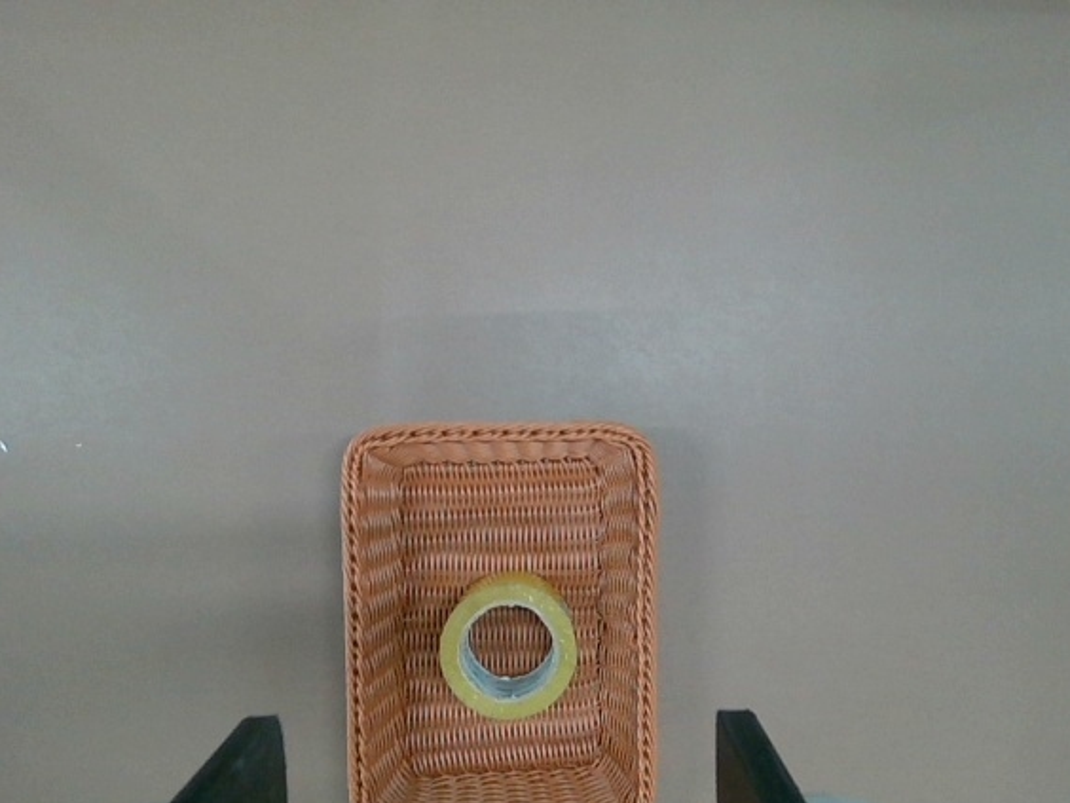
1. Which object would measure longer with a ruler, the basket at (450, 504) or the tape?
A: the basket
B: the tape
A
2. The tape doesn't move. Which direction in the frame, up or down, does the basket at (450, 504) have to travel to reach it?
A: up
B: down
B
